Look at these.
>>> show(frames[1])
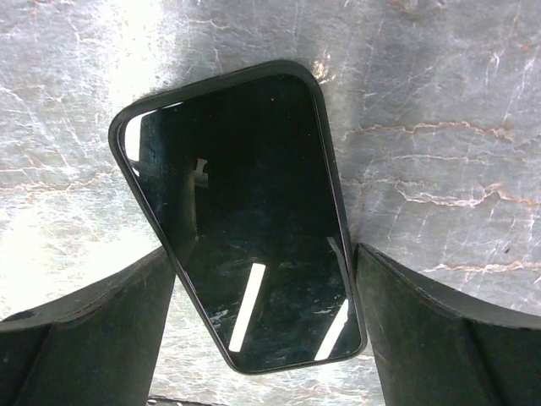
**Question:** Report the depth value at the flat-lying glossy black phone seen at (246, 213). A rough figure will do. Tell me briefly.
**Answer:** Looks like 13 centimeters.

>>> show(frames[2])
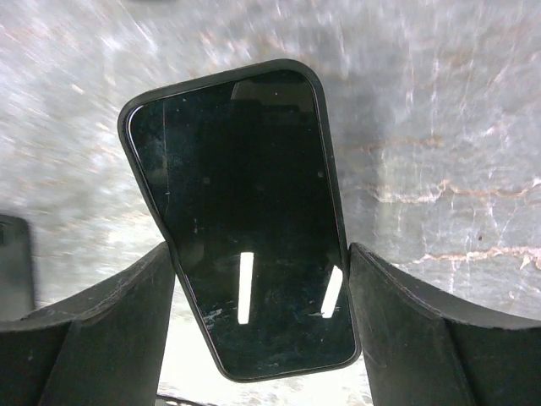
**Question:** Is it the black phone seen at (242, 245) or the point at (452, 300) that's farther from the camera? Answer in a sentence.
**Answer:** The black phone seen at (242, 245) is further.

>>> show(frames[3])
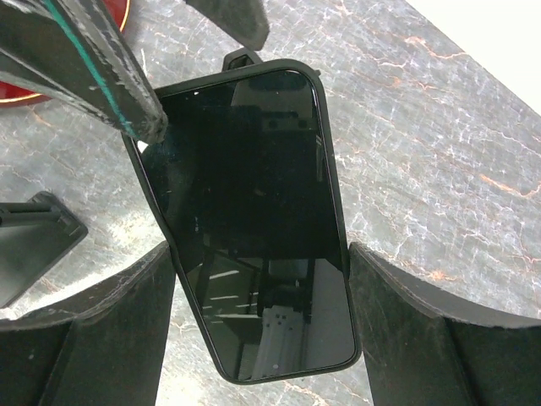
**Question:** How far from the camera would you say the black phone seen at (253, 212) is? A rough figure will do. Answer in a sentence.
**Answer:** It's 13 centimeters away.

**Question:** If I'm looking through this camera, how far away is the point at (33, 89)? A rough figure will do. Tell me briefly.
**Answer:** 9 centimeters.

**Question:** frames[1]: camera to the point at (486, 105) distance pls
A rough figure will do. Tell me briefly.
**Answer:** Around 12 centimeters.

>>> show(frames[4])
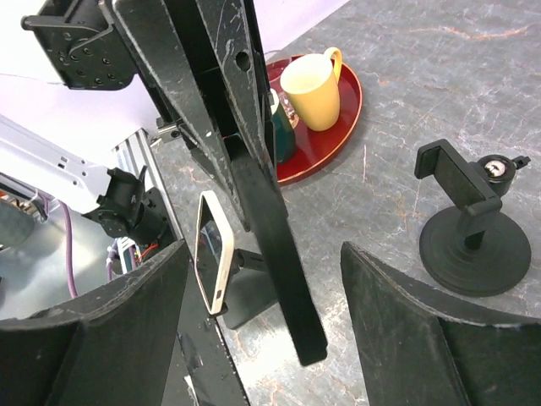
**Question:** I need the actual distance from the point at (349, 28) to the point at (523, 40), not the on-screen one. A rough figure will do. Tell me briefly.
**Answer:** About 30 centimeters, straight-line.

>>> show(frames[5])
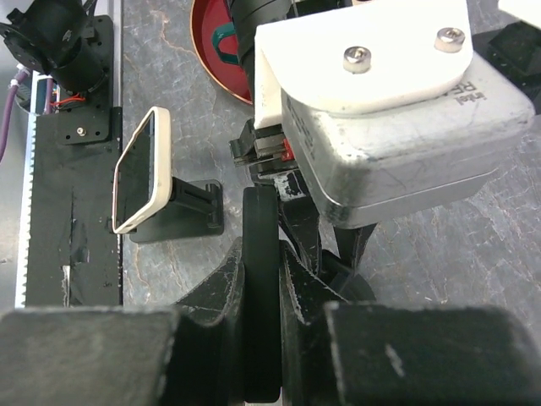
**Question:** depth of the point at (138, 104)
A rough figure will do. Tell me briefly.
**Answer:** 45 centimeters, roughly.

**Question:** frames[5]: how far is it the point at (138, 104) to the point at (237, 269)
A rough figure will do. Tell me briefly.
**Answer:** Approximately 41 centimeters.

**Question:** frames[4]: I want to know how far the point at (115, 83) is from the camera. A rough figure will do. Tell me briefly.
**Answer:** 27 centimeters from the camera.

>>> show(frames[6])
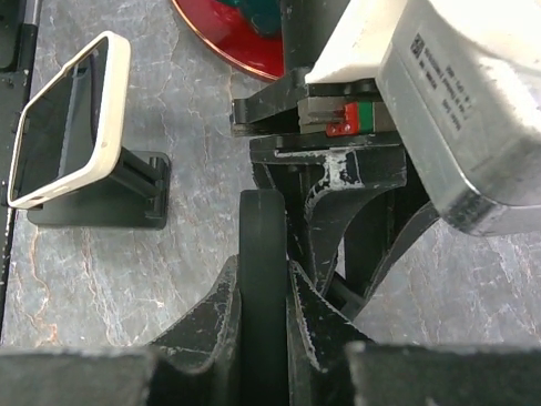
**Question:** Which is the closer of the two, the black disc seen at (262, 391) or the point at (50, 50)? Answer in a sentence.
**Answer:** The black disc seen at (262, 391) is the nearer one.

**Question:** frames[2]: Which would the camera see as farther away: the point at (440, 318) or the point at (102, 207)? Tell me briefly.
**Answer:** Looks like the point at (102, 207).

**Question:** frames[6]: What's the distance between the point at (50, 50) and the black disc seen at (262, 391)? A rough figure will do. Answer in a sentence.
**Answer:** That's roughly 41 centimeters.

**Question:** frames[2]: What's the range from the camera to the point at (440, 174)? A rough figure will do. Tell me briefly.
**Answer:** Estimated at 18 centimeters.

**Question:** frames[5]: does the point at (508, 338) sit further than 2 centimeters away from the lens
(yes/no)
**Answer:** Yes

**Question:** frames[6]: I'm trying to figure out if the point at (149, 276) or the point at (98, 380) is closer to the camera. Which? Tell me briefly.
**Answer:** The point at (98, 380), by the look of it.

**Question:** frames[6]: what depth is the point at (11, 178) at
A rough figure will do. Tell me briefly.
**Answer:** Approximately 30 centimeters.

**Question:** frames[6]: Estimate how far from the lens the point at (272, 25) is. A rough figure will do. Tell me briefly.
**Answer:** Looks like 41 centimeters.

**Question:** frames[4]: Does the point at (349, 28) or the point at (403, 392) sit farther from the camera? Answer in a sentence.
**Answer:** The point at (349, 28) is the farther one.

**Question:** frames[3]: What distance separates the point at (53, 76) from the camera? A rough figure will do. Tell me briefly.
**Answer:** 9 centimeters.

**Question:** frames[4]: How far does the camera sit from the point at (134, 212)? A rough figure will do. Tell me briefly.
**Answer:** 50 centimeters from the camera.

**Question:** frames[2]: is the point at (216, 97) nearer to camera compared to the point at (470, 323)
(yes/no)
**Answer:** No

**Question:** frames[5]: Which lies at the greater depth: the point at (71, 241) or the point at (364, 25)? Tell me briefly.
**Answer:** The point at (71, 241), I'd say.

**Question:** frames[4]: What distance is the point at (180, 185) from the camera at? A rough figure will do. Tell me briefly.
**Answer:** 64 centimeters or so.

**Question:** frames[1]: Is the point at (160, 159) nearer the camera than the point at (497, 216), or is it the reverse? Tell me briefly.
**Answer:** The point at (160, 159), I think.

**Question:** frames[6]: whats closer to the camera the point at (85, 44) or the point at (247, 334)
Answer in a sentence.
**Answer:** It looks like the point at (247, 334) is nearer.

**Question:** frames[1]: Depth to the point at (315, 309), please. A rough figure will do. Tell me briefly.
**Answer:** Approximately 16 centimeters.

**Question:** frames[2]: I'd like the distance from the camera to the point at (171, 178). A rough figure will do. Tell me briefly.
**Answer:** About 12 centimeters from the camera.

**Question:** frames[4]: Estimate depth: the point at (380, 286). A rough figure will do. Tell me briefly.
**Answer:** Maybe 10 centimeters.

